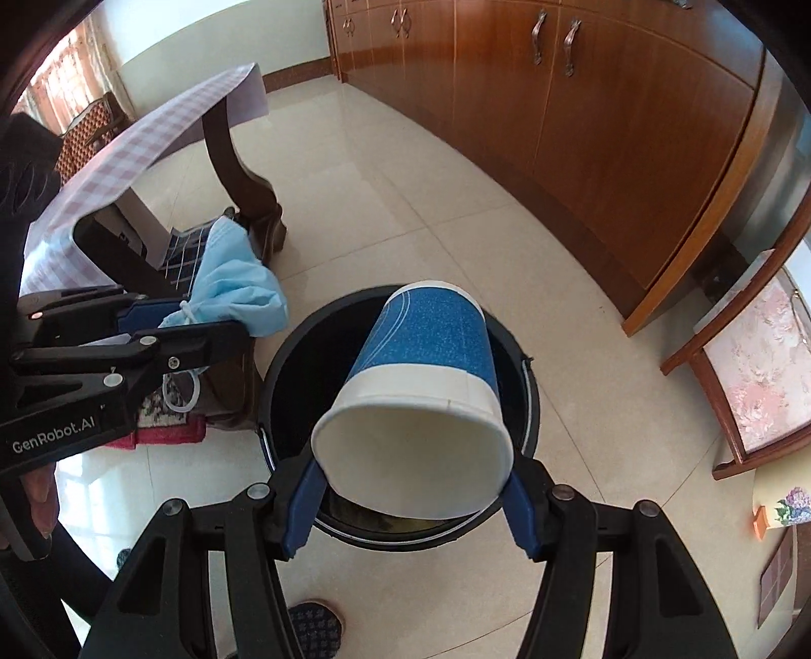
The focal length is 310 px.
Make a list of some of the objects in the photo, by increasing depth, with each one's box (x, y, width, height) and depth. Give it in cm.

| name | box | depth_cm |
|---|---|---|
| black bucket | [259, 285, 281, 266] | 32.0 |
| wooden chair | [73, 97, 213, 332] | 37.9 |

